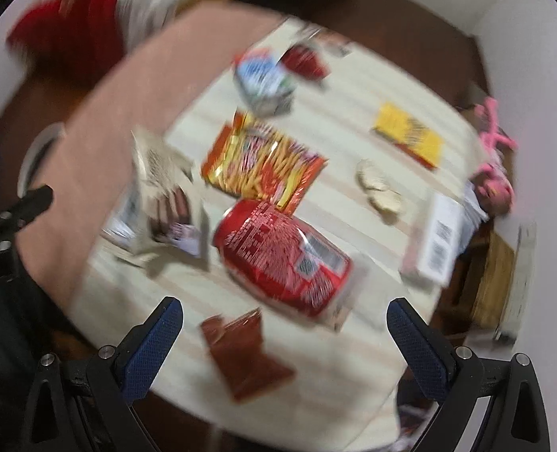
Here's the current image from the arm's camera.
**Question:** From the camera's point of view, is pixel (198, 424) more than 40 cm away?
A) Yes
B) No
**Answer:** A

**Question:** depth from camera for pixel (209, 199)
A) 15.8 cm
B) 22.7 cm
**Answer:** B

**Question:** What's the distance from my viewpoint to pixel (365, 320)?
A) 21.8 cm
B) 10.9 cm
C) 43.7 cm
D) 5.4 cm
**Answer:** A

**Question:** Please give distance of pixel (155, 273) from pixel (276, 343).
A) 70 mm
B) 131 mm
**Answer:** B

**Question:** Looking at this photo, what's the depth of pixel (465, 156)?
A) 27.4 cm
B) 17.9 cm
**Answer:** A

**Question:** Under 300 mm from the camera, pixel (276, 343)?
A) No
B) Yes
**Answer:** B

